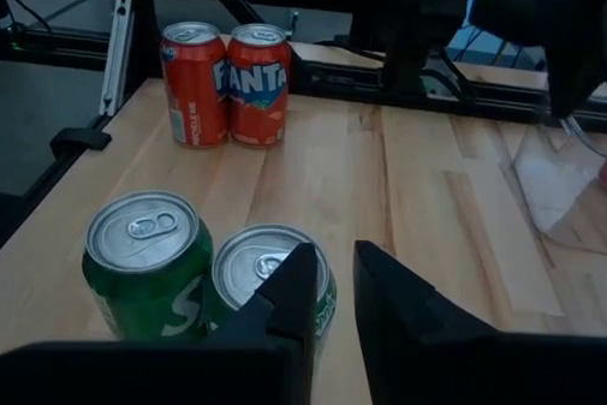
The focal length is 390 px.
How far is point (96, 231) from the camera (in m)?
0.193
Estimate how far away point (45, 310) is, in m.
0.292
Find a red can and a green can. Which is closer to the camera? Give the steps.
Red can: pixel (194, 63), depth ~ 38.0 cm
Green can: pixel (253, 254), depth ~ 18.7 cm
Compare the depths: 18.7 < 38.0
Closer to the camera: green can
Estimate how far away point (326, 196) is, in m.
0.405
